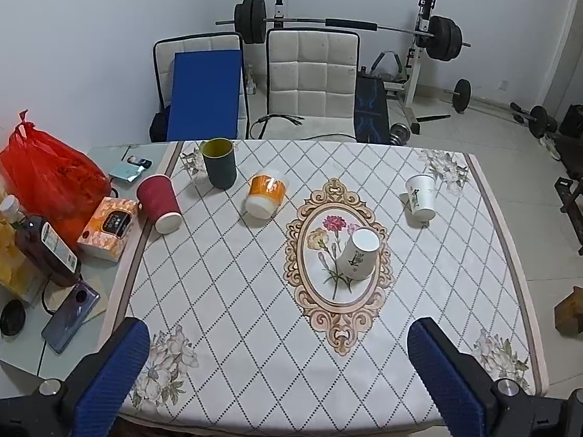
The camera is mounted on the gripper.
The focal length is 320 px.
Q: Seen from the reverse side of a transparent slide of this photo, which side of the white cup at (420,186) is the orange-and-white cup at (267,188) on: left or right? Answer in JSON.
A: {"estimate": "right"}
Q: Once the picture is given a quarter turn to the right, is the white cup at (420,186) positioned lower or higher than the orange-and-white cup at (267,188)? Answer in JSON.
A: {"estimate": "lower"}
